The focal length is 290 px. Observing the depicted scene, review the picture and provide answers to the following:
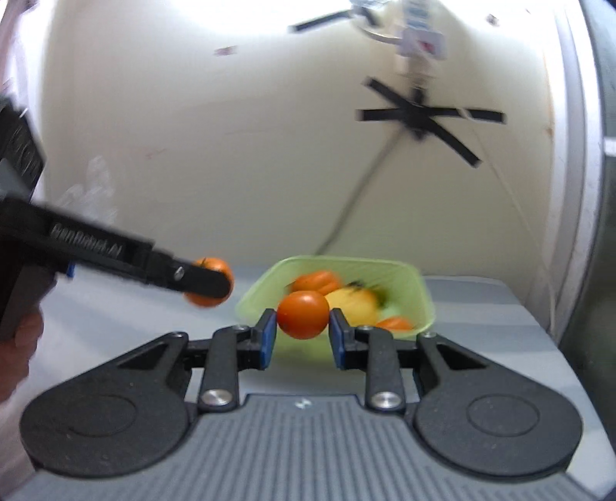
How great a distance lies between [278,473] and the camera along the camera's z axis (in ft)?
0.122

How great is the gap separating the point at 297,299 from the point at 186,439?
3.90 inches

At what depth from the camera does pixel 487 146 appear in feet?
1.135

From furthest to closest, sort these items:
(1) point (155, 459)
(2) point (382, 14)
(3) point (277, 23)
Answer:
(3) point (277, 23), (2) point (382, 14), (1) point (155, 459)

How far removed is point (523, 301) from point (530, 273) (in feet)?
0.174

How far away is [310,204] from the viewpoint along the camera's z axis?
45.2 centimetres

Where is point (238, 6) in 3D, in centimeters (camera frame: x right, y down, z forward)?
(-11.3, -42.8, 35.9)

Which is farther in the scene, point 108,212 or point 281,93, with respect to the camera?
point 108,212

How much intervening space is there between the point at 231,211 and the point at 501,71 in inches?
20.33

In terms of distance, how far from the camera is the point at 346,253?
46.3 centimetres

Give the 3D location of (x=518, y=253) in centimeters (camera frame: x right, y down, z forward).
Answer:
(36.0, 0.6, 38.0)

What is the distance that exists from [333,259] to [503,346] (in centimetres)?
23.3

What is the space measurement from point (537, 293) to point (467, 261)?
15.5 cm

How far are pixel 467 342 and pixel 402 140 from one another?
288 millimetres

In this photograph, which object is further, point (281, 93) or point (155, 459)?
point (281, 93)

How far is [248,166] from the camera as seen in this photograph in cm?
45.7

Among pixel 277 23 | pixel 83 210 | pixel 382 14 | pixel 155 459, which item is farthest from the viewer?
pixel 83 210

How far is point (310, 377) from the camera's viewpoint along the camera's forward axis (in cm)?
22.1

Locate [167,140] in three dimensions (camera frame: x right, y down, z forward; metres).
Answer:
(-0.259, -0.210, 0.478)

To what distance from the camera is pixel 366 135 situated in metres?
0.393

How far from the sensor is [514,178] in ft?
1.138

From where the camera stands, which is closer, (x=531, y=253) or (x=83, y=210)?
(x=531, y=253)

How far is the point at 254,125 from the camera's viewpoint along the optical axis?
0.430m
